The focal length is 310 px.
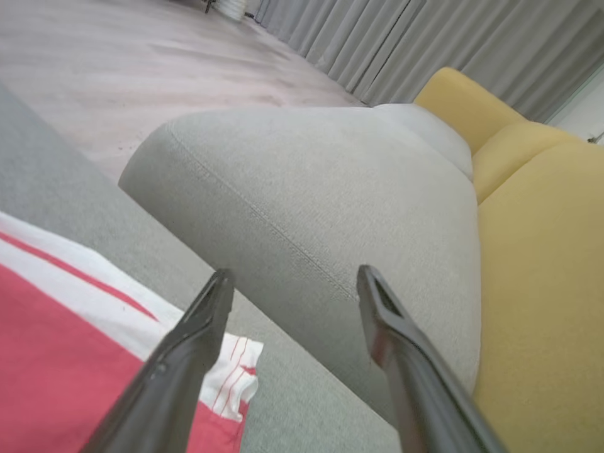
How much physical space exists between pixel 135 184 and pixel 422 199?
527mm

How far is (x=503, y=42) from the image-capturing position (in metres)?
2.761

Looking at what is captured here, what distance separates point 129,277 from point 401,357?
6.53 inches

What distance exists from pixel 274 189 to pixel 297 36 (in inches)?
142.34

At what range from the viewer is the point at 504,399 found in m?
0.359

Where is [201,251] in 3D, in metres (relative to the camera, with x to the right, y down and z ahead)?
(-0.128, 0.032, 0.387)

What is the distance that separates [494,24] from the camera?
108.27 inches

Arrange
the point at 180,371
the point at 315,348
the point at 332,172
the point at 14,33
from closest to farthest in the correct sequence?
the point at 180,371 < the point at 315,348 < the point at 332,172 < the point at 14,33

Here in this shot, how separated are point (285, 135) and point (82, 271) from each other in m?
0.408

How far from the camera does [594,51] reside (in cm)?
252.1

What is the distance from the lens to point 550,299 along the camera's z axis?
0.438 metres

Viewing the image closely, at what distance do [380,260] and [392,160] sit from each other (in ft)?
1.280

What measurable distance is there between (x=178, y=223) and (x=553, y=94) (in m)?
3.459

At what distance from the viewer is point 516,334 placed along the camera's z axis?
43.3 cm

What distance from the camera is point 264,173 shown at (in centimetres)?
41.5

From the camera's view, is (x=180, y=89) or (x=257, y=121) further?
(x=180, y=89)

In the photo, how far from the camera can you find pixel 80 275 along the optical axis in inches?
6.22

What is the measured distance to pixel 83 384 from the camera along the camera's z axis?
0.413 feet

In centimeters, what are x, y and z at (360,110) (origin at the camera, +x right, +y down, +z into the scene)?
(18.4, -36.8, 102.1)

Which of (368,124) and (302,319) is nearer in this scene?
(302,319)

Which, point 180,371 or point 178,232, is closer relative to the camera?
point 180,371

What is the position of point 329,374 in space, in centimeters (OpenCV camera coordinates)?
(2.3, 12.0, 24.2)

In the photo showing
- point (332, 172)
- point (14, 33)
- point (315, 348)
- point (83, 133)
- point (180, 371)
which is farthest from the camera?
point (14, 33)
